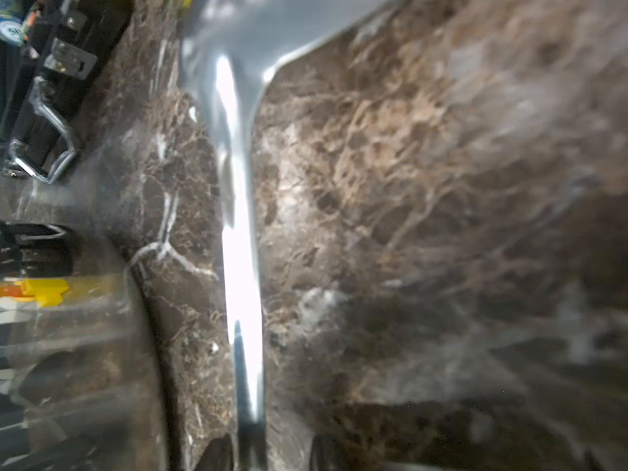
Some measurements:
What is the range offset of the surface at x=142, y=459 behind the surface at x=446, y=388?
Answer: 5.5 centimetres
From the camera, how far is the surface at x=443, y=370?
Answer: 7.6 centimetres
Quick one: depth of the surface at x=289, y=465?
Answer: 10.2 centimetres
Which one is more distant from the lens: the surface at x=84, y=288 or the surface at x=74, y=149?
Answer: the surface at x=74, y=149
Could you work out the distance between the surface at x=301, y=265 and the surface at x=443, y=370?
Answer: 4.5 centimetres
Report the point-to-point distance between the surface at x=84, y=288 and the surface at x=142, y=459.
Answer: 7.6 centimetres
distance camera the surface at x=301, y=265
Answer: 10.3 centimetres
